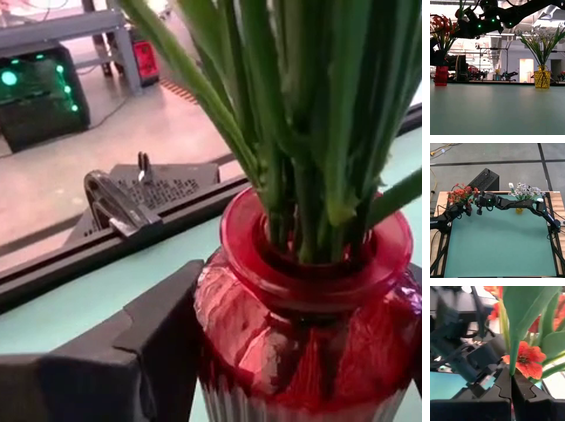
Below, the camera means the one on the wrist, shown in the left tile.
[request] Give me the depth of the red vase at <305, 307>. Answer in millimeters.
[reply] Approximately 68 mm
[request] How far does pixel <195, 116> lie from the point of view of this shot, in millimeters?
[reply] Approximately 2381 mm
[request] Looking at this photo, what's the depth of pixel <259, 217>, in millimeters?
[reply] Approximately 84 mm
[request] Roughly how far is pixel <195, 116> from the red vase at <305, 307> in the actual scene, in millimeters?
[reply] Approximately 2392 mm
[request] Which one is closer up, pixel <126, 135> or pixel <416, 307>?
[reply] Pixel <416, 307>
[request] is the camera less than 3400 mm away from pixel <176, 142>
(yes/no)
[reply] Yes
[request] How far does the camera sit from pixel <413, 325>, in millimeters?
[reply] Approximately 73 mm
